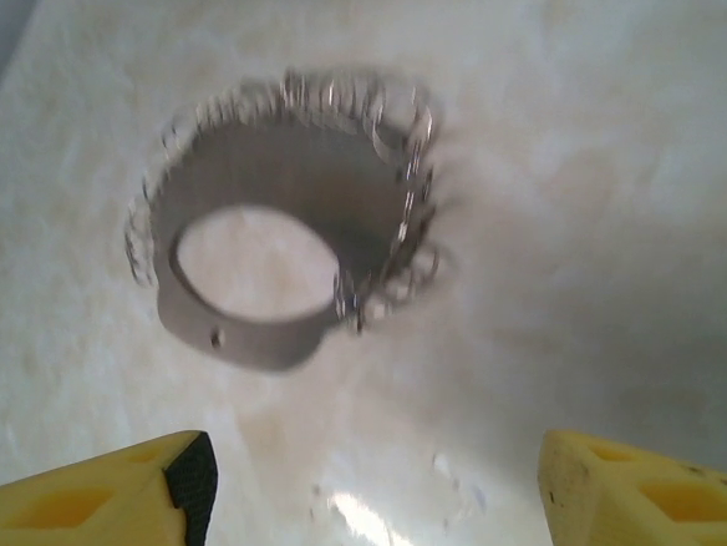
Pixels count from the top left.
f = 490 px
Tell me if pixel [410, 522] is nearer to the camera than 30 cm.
Yes
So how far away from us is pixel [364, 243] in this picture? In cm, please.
Around 19.1 cm
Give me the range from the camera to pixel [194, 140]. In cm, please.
Around 27.9 cm
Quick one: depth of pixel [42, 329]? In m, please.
Around 0.325 m
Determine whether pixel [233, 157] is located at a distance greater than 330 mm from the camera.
No
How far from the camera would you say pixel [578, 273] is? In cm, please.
Around 14.4 cm
